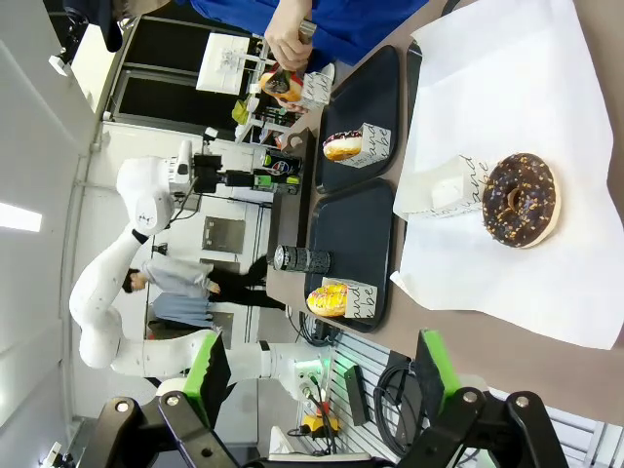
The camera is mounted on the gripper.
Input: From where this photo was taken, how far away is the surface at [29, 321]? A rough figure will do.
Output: 8ft from the camera.
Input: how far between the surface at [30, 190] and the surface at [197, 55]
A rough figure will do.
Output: Around 9ft, point to point.
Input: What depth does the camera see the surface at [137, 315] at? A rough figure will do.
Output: Roughly 13ft from the viewpoint.
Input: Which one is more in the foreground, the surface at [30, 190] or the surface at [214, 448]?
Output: That would be the surface at [214, 448].
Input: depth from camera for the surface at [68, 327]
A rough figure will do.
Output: 11ft or so.
